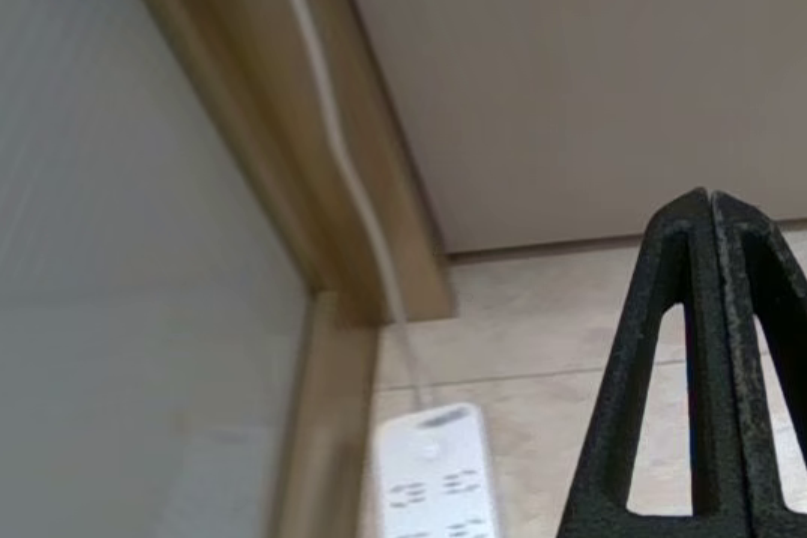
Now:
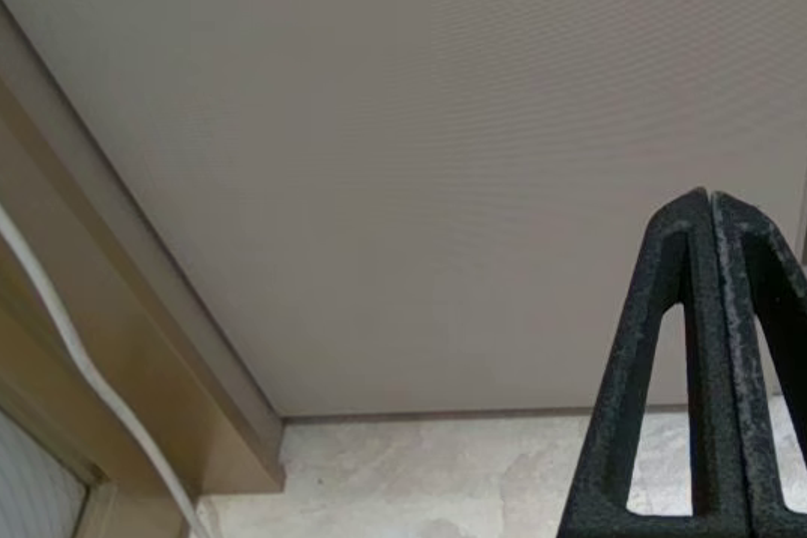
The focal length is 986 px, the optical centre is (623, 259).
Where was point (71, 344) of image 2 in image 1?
[337, 125]
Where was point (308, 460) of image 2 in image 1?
[474, 291]
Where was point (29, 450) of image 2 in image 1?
[277, 246]
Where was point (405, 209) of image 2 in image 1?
[588, 17]
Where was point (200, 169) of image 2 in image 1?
out of view
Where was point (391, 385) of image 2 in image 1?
[549, 212]
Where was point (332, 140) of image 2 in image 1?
out of view
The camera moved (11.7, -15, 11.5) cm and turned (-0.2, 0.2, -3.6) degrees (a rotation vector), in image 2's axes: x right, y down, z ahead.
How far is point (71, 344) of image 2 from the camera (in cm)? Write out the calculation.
Match in image 1: (337, 125)
Lens distortion: small
Corrected for the turn = (337, 125) rotated by (0.2, -0.2, 3.6) degrees = (342, 104)
Shift in x = 342 - 71 = 271 px
Pixels from centre = 342 - 623 = -281 px
Depth = (focal length * move right - pixels from centre * move ahead) / shift = (986 * 11.7 - (-281) * 11.5) / 271 = (11536.2 - (-3231.5)) / 271 = 14767.7 / 271 = 54.5 cm
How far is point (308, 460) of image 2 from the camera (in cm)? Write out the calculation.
Match in image 1: (474, 291)
Lens distortion: small
Corrected for the turn = (474, 291) rotated by (0.2, -0.2, 3.6) degrees = (469, 278)
Shift in y = 278 - 460 = -182 px
Pixels from centre = 278 - 259 = 19 px
Depth = (focal length * move down - pixels from centre * move ahead) / shift = (986 * (-15) - 19 * 11.5) / (-182) = (-14790 - 218.5) / (-182) = -15008.5 / (-182) = 82.5 cm
